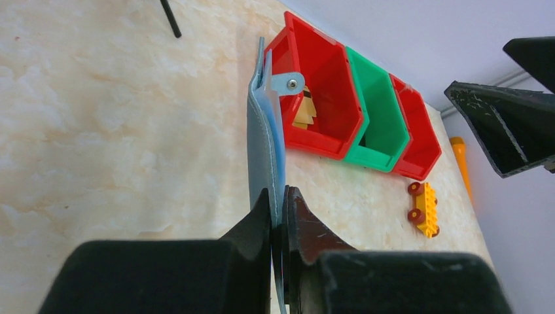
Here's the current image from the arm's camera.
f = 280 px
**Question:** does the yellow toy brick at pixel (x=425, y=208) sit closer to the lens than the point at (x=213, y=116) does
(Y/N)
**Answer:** N.

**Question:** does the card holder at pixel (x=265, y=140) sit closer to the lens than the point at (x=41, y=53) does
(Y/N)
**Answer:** Y.

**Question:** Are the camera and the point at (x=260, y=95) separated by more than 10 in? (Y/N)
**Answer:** N.

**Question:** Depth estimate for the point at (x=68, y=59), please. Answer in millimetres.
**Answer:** About 258 mm.

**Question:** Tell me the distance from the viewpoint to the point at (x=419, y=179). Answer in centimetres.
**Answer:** About 54.4 cm.

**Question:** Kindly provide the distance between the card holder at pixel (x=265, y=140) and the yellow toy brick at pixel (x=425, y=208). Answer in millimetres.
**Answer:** About 490 mm.

